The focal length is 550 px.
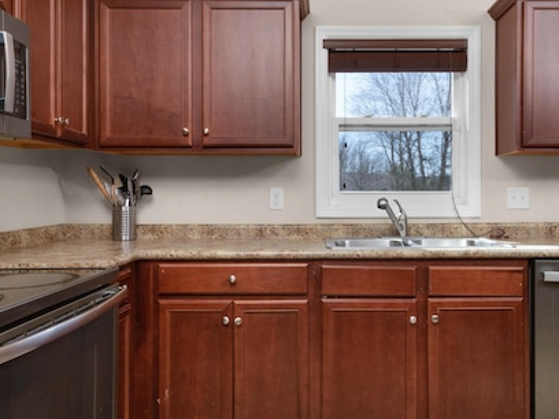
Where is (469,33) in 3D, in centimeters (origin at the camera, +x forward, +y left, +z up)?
(286, -101, 93)

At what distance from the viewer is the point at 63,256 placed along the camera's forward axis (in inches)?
86.0

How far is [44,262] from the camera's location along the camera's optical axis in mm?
2014

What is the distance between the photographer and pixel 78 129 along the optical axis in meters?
2.50

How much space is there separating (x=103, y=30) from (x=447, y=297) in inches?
77.8

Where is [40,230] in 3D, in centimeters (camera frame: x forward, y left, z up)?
(275, 115, -10)

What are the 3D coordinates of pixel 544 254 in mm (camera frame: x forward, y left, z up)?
(2193, -1100, -184)

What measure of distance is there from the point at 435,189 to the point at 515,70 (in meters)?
0.74

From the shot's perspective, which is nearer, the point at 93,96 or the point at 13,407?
the point at 13,407

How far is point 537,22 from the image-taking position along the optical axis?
252cm

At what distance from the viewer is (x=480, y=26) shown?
2.86 metres

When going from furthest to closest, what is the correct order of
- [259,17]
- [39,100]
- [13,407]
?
[259,17] → [39,100] → [13,407]

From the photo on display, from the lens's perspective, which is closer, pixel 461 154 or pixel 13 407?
pixel 13 407

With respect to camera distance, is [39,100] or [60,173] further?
[60,173]

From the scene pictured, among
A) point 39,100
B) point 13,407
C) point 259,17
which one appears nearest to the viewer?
point 13,407

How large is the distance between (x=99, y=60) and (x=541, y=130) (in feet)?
6.89

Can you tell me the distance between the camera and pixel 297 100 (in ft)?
8.48

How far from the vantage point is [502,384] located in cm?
222

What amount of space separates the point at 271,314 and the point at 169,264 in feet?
1.56

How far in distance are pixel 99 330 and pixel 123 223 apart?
3.88 feet

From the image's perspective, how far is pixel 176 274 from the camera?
2.33 meters

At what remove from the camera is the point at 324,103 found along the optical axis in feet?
9.58

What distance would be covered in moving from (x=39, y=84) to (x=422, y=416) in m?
2.03
